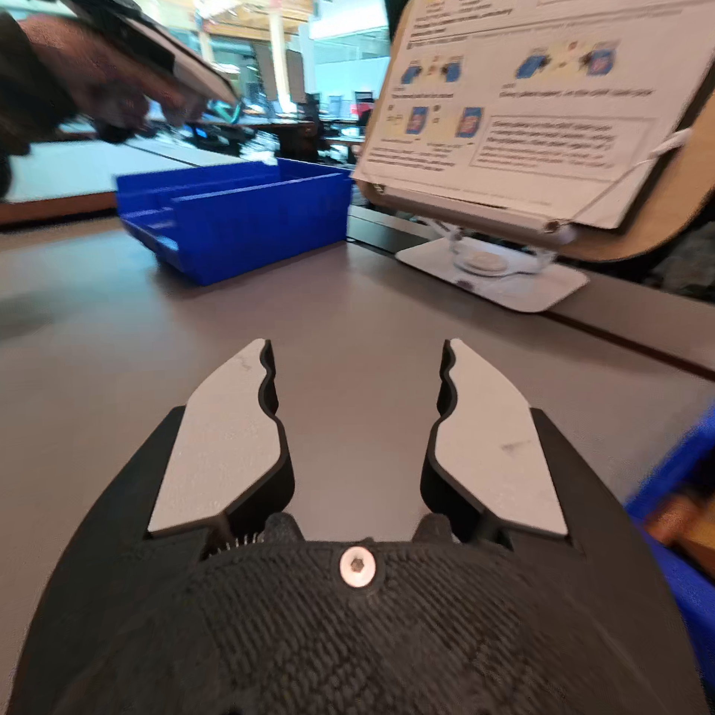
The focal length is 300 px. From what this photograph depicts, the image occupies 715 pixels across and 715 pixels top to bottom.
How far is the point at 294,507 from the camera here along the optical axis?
17.4 centimetres

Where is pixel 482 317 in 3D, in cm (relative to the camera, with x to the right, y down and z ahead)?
(14.0, -4.5, 33.5)

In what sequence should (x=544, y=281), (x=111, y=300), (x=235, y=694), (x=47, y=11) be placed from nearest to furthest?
1. (x=235, y=694)
2. (x=47, y=11)
3. (x=111, y=300)
4. (x=544, y=281)

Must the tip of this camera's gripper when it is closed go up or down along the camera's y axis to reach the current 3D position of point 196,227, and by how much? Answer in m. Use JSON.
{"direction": "up", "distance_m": 0.138}

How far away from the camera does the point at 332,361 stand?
275 millimetres

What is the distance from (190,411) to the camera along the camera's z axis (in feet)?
0.282

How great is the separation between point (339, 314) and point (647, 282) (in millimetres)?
2381

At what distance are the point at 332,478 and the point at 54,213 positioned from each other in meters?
0.761

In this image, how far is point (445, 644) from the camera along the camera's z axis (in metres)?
0.042

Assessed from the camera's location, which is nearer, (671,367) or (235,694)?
(235,694)

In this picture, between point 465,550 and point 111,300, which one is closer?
point 465,550

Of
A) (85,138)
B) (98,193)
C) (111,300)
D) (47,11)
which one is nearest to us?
(47,11)

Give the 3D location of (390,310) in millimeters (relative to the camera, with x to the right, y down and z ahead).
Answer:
(38, -54, 345)

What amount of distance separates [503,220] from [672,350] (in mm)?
208

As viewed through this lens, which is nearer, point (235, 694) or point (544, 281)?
point (235, 694)

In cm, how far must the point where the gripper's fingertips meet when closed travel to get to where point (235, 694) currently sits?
11.9

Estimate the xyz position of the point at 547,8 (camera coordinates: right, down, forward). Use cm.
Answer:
(16.4, -30.1, 25.9)

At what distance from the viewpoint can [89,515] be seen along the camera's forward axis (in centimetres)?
6.1

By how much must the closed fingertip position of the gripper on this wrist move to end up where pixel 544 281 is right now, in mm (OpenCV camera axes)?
(246, -92, 250)

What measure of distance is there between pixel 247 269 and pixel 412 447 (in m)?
0.341

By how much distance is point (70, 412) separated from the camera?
0.744ft

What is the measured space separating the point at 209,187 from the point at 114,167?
0.601m

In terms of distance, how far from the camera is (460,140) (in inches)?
12.02

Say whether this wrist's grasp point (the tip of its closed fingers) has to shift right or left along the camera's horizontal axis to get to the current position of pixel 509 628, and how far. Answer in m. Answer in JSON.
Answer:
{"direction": "right", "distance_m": 0.022}

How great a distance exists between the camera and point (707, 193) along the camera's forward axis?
8.21 inches

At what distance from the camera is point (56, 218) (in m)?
0.598

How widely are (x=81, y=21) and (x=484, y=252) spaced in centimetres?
48.6
